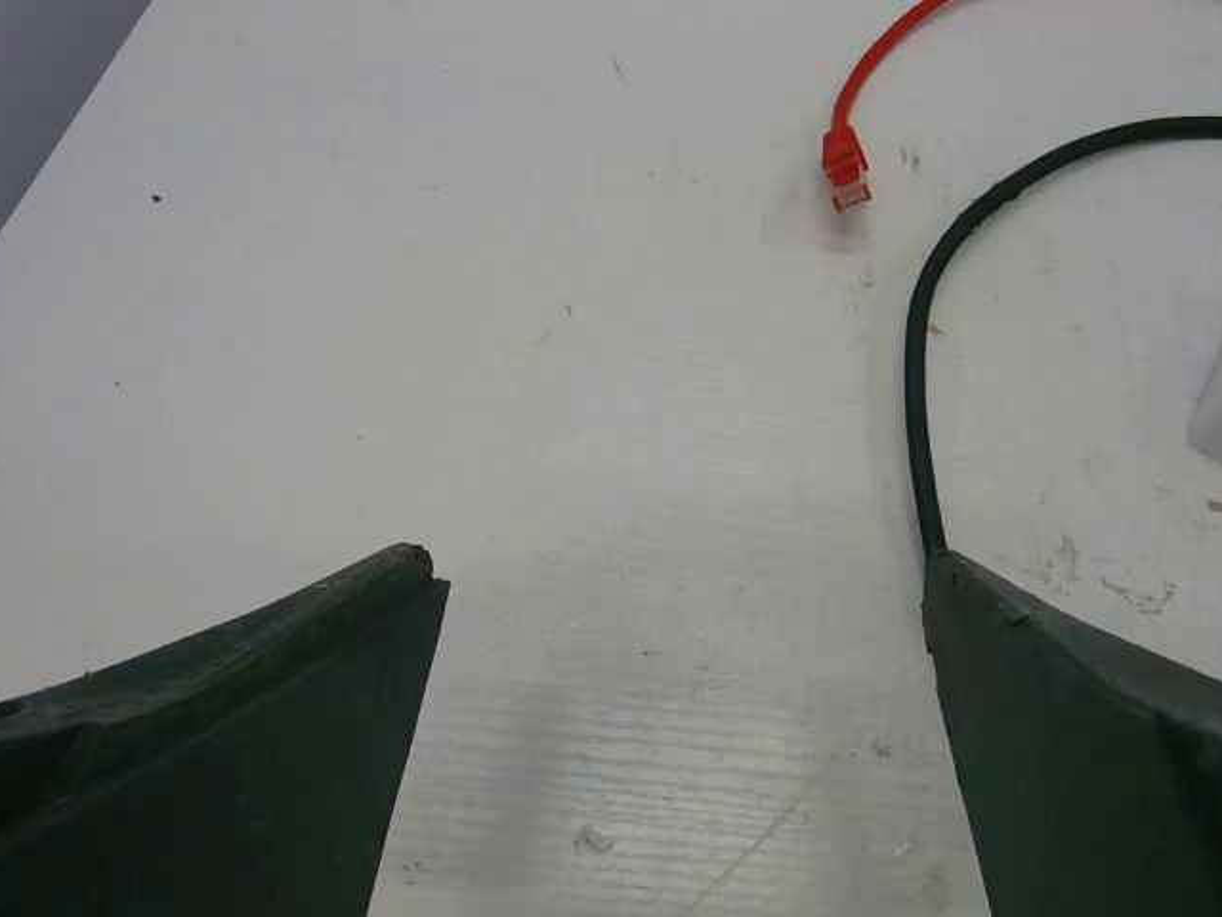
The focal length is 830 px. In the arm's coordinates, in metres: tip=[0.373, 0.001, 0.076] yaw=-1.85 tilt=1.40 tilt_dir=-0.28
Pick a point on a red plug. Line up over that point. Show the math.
Red plug: pixel (841, 144)
Spot straight below the gripper: (678, 670)
Gap right in the image: about 0.051 m
Gap up in the image: about 0.177 m
Image right, in the arm's axes = (cos(yaw), sin(yaw)) = (cos(-1.85), sin(-1.85)) = (-0.276, -0.961)
Image up, in the arm's axes = (-sin(yaw), cos(yaw)) = (0.961, -0.276)
Move = gap right * image right + gap up * image up = 0.051 * (-0.276, -0.961) + 0.177 * (0.961, -0.276) = (0.156, -0.098) m
Goal = tip + move = (0.373, 0.001) + (0.156, -0.098) = (0.529, -0.097) m
Length of the move = sqrt(0.156^2 + (-0.098)^2) = 0.184 m
Already lined up (within 0.02 m)? 0.184 >= 0.02, so no
